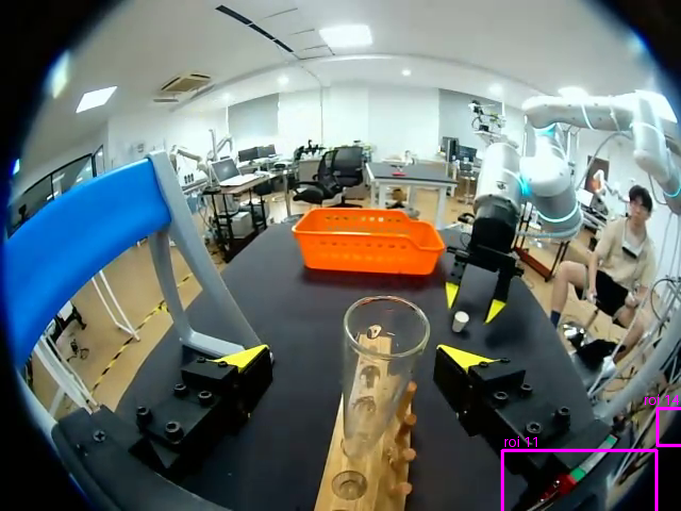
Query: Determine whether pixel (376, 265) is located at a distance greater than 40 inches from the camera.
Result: nope
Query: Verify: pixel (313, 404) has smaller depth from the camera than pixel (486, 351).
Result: yep
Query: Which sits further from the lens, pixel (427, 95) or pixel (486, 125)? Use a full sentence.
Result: Between pixel (486, 125) and pixel (427, 95), the object deeper in the scene is pixel (427, 95).
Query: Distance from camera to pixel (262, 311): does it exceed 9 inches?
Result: yep
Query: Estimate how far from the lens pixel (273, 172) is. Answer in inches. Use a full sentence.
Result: In camera coordinates, pixel (273, 172) has a depth of 86.0 inches.
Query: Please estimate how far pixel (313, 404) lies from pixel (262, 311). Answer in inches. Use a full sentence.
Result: Taking depth into account, pixel (313, 404) and pixel (262, 311) are 7.4 inches apart.
